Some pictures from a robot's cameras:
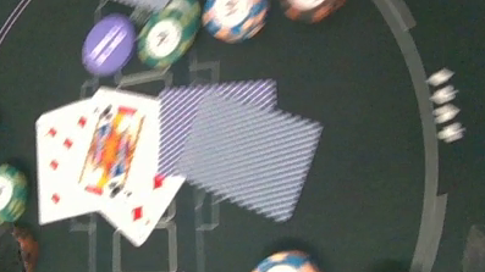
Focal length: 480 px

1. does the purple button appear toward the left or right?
left
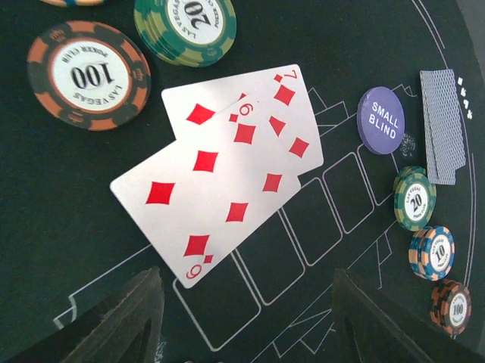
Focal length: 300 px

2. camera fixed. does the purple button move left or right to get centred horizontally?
left
